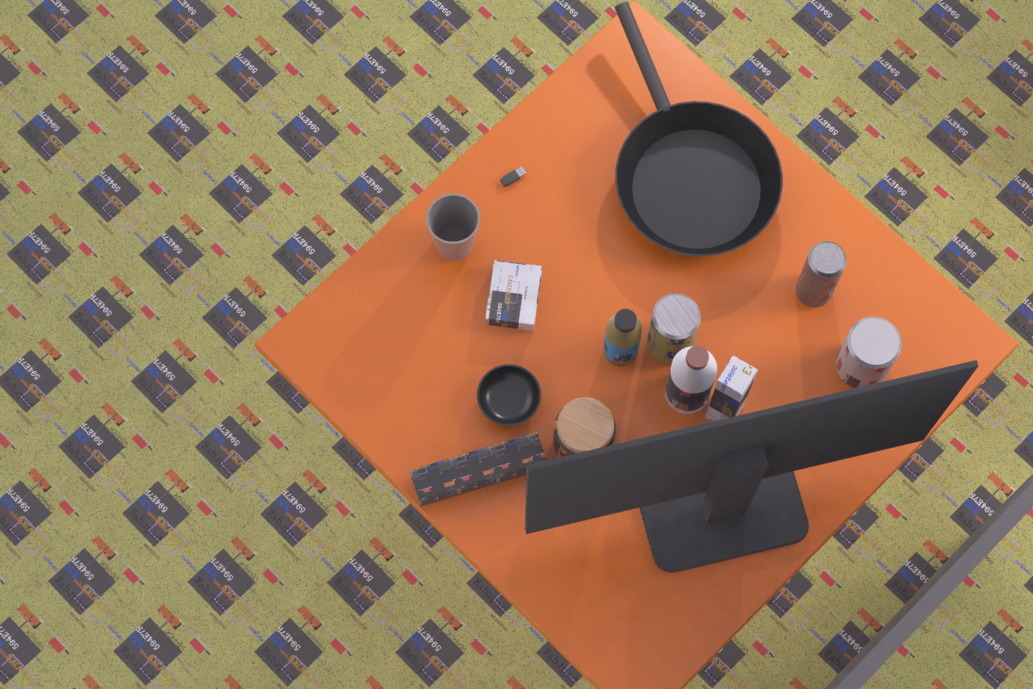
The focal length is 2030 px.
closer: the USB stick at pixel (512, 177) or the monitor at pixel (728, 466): the monitor
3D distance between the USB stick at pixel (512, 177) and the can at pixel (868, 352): 0.6 m
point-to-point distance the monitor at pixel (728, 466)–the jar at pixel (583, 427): 0.3 m
